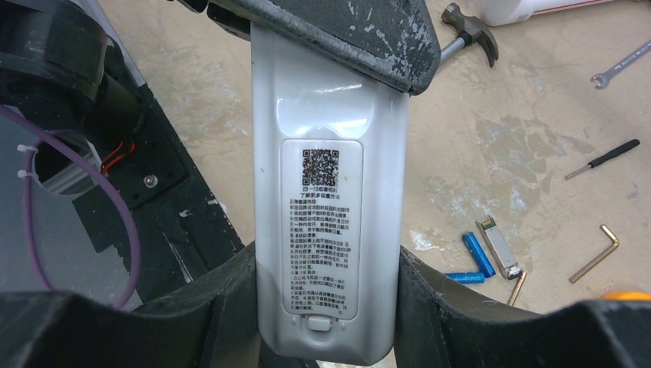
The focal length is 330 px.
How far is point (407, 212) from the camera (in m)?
0.321
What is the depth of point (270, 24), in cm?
8.1
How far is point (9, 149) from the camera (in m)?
0.362
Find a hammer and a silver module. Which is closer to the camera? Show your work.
Hammer: pixel (473, 31), depth ~ 35.0 cm
Silver module: pixel (509, 267), depth ~ 29.4 cm
Comparison: 29.4 < 35.0
Closer to the camera: silver module
